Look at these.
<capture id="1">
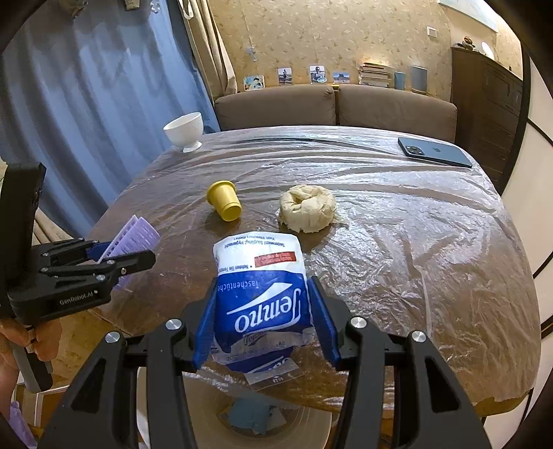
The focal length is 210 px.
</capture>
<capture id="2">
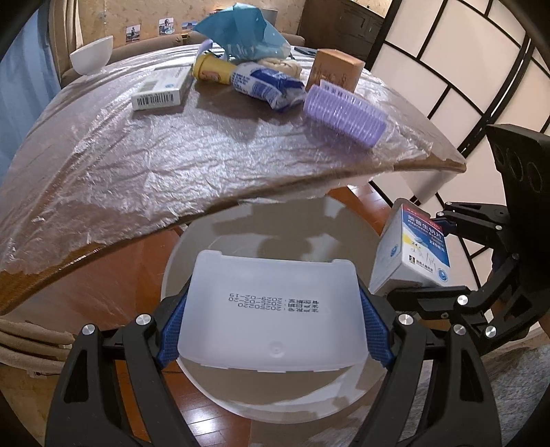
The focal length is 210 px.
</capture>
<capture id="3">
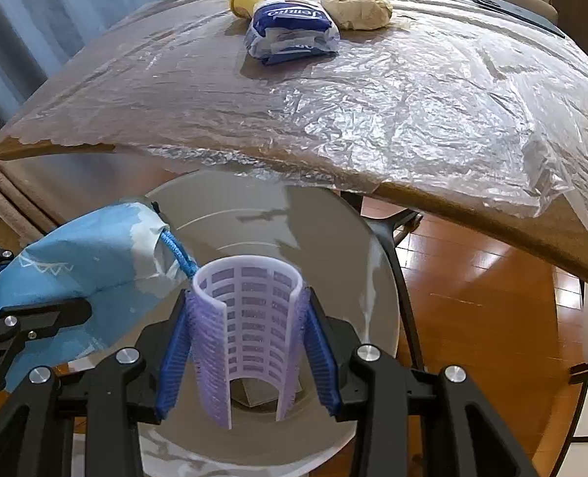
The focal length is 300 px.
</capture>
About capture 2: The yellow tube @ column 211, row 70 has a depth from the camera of 16.9 centimetres.
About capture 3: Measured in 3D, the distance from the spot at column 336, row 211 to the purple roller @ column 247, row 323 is 13.9 centimetres.
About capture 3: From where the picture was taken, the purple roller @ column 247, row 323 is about 11.5 centimetres away.
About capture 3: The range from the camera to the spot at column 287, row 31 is 15.3 centimetres.
